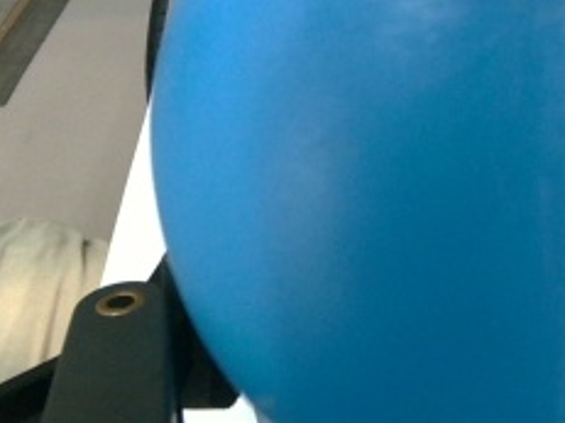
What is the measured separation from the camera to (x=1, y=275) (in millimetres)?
397

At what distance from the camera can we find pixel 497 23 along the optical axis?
0.04 metres

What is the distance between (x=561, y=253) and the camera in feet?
0.16

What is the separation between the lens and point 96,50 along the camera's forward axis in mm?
1440

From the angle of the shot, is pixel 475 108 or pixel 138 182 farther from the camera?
pixel 138 182

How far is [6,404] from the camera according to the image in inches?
3.03

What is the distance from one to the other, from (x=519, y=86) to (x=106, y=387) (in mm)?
58

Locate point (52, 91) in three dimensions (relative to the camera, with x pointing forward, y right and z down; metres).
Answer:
(1.349, -0.560, -0.296)

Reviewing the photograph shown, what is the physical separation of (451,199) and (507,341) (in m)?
0.02

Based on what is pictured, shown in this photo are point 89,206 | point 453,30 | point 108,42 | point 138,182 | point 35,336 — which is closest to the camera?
point 453,30

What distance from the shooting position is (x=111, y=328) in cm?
8.0

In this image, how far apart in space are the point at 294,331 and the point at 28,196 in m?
1.22

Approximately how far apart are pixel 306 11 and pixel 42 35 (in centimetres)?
164.6

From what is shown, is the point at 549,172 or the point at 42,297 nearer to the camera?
the point at 549,172

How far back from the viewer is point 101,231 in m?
1.10

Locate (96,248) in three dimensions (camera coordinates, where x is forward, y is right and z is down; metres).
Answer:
(0.442, -0.146, 0.028)

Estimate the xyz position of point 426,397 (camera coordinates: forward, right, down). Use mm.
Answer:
(55, 15, 19)

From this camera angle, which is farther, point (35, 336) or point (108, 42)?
point (108, 42)

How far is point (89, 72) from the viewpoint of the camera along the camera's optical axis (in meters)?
1.39

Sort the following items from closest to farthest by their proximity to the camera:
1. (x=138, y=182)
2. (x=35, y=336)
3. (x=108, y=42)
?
(x=138, y=182) → (x=35, y=336) → (x=108, y=42)

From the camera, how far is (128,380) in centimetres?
7.0

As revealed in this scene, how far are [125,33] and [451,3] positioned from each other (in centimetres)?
158.0
